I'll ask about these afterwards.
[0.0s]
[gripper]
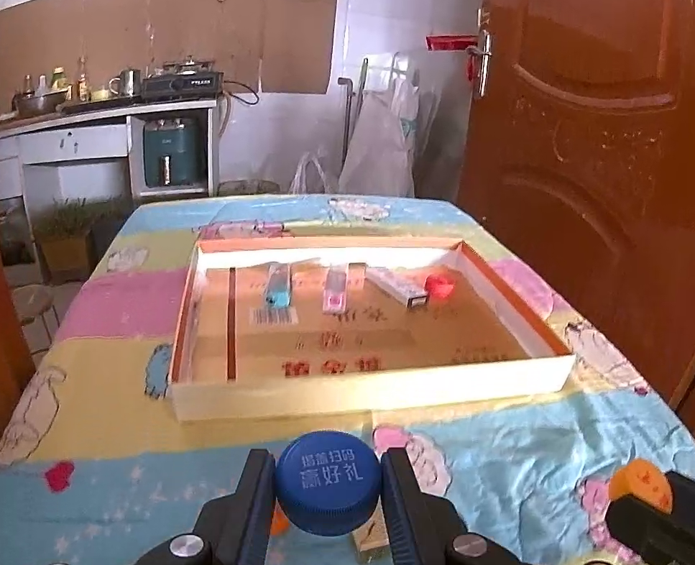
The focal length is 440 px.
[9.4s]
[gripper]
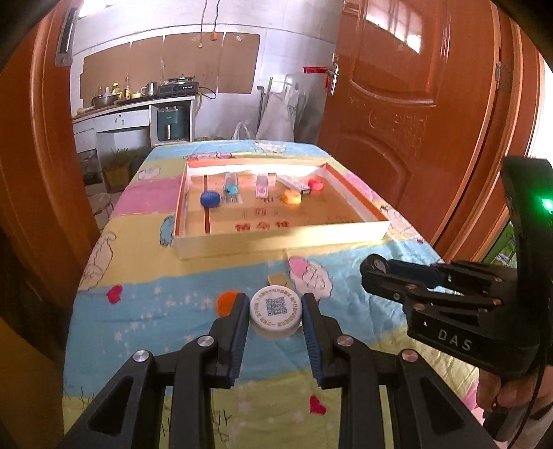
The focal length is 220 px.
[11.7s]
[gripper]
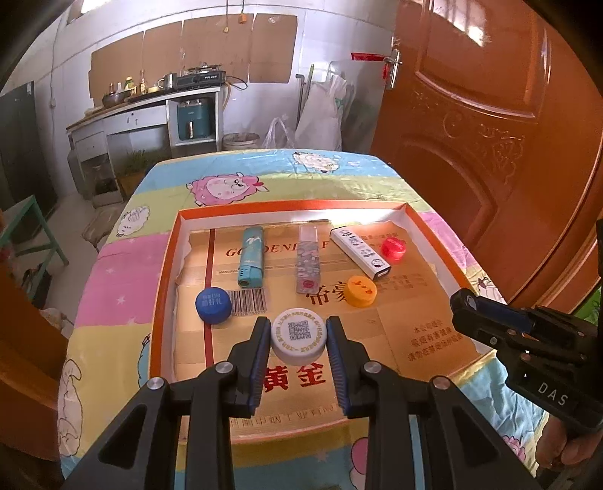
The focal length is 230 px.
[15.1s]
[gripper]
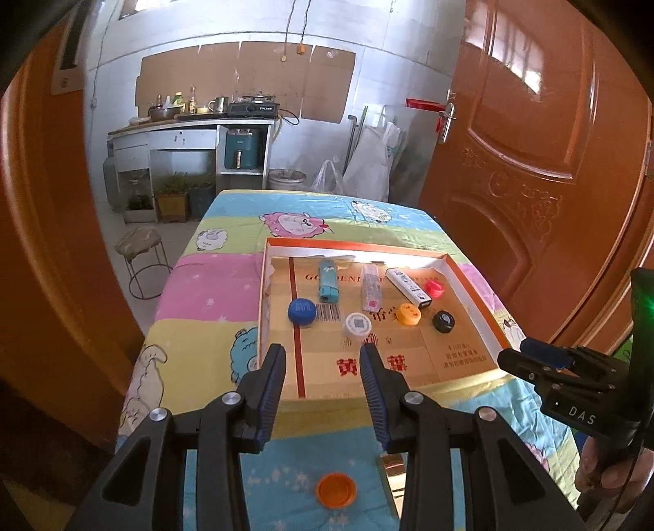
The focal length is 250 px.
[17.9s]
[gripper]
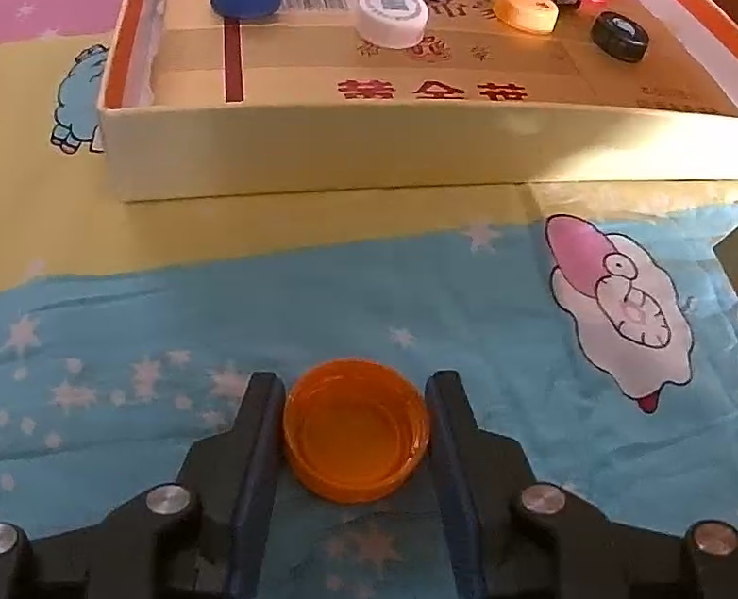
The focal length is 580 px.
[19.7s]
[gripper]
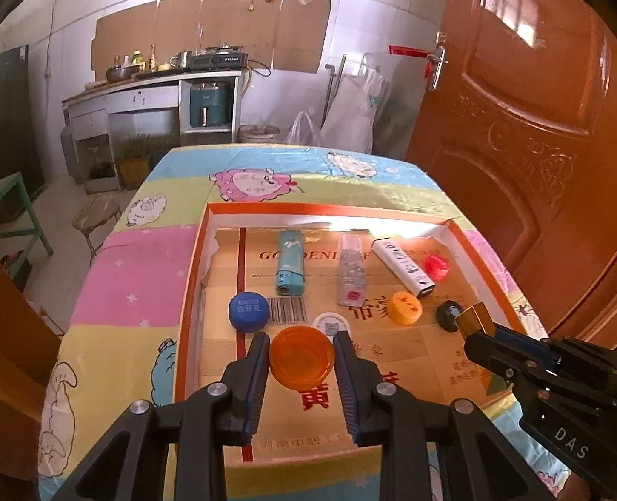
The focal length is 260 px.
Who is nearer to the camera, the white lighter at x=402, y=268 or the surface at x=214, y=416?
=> the surface at x=214, y=416
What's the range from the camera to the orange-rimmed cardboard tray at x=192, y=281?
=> 18.3 cm
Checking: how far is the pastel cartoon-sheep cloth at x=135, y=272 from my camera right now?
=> 20.6 cm
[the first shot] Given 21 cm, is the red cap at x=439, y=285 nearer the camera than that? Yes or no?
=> no
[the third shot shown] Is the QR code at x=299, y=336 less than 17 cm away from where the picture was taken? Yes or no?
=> yes
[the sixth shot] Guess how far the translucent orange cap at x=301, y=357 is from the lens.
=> 11.4 cm
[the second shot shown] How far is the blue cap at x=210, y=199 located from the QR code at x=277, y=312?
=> 23.6 cm
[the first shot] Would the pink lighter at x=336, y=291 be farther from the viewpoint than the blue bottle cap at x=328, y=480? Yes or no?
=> yes
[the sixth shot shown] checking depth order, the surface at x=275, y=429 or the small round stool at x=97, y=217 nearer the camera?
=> the surface at x=275, y=429
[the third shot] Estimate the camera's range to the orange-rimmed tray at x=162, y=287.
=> 16.9 cm
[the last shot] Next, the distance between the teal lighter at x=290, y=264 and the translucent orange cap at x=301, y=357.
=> 11.4 cm
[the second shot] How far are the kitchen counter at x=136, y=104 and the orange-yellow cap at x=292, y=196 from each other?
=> 155.5 cm
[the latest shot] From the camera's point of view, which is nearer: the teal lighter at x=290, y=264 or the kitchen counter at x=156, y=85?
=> the teal lighter
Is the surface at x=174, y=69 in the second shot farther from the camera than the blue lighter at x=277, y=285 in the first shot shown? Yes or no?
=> yes
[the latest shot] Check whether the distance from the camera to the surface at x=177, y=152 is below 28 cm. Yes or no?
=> no
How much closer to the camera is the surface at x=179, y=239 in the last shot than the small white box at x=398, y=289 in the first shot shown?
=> 16.6 cm
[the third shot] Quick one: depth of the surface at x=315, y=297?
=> 20.6 cm
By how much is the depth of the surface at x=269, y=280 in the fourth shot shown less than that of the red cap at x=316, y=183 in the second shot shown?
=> 9.5 cm
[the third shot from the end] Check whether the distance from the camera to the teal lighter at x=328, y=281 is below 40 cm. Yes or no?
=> yes
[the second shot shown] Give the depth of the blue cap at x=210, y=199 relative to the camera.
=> 30.7 cm
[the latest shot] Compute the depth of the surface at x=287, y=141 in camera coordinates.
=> 115.3 cm
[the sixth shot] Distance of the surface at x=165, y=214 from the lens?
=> 27.8 cm
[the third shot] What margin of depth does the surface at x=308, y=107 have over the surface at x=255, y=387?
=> 115.7 cm
